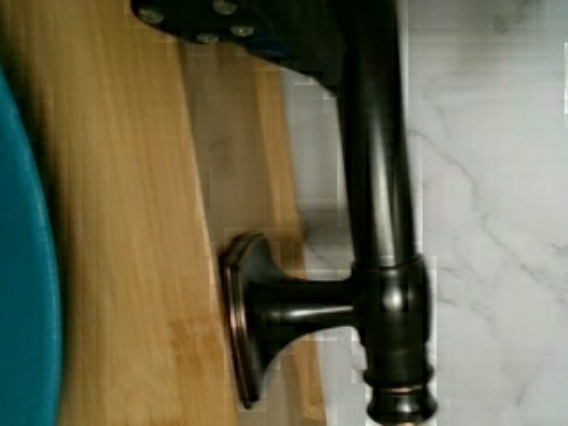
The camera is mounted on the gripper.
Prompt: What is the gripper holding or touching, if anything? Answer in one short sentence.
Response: The black gripper part at the top appears to be touching the dark bar handle.

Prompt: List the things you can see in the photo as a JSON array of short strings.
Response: ["dark metal bar handle with a flared mount", "black gripper part with screws", "light wooden surface", "blue-teal curved object", "white marbled surface with grey veins"]

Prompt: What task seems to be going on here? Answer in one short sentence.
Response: The gripper seems to be reaching for or pulling a dark bar handle.

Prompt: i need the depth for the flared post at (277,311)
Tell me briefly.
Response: The flared post at (277,311) is at a depth of 6.9 inches.

